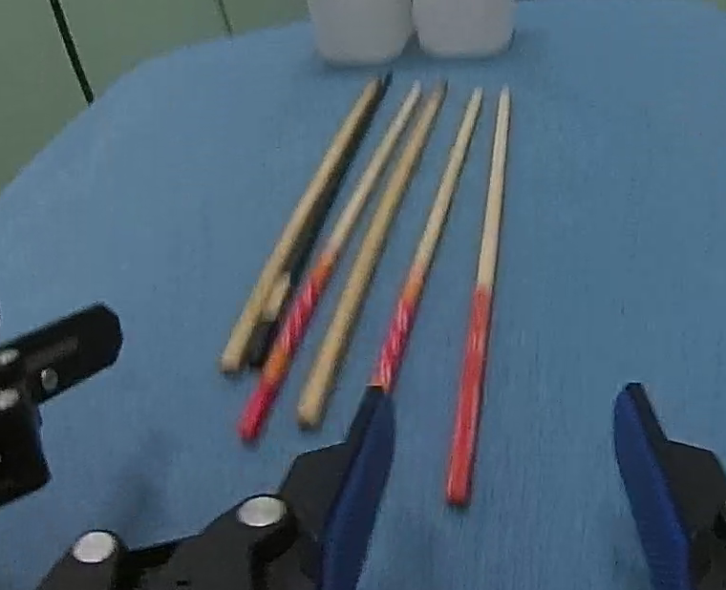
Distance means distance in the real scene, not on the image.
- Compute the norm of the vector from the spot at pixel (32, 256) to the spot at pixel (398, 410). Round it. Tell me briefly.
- approx 27 cm
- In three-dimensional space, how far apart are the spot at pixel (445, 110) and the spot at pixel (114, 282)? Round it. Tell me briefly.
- It's about 20 cm.
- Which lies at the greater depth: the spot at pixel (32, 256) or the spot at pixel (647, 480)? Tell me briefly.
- Farther: the spot at pixel (32, 256)
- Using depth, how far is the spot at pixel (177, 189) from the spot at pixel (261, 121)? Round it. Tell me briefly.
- approx 8 cm
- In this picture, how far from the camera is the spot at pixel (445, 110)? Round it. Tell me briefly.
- Estimated at 31 cm.
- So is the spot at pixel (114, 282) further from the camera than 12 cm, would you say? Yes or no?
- Yes.
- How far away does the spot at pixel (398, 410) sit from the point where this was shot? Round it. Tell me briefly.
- 18 cm.
